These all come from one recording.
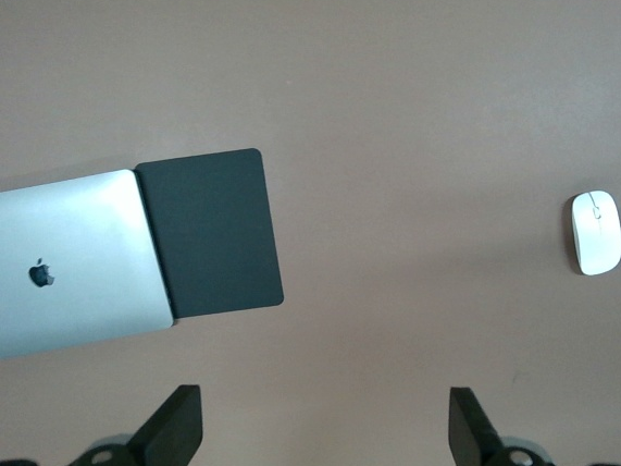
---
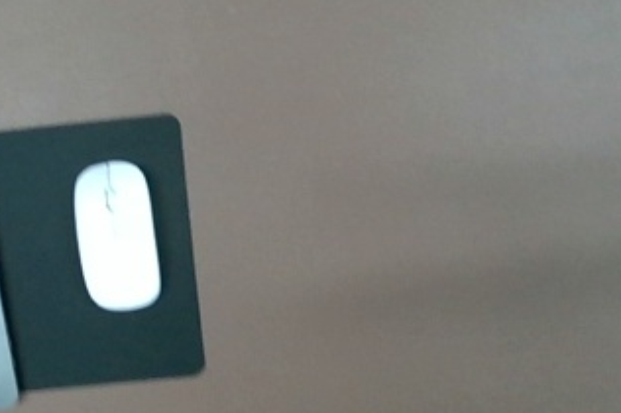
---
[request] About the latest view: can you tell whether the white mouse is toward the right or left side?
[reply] left
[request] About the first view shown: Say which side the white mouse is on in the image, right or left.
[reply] right
